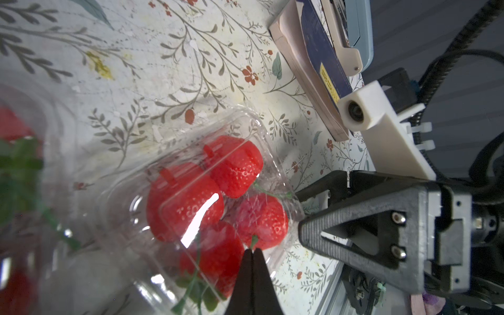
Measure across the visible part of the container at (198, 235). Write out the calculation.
True span ≈ 14.3 cm
Edges: (128, 276), (282, 168)
Span in the image = √((282 − 128)² + (276 − 168)²) = 188 px
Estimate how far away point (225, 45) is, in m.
0.159
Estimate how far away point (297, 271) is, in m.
0.185
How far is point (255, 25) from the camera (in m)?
0.189
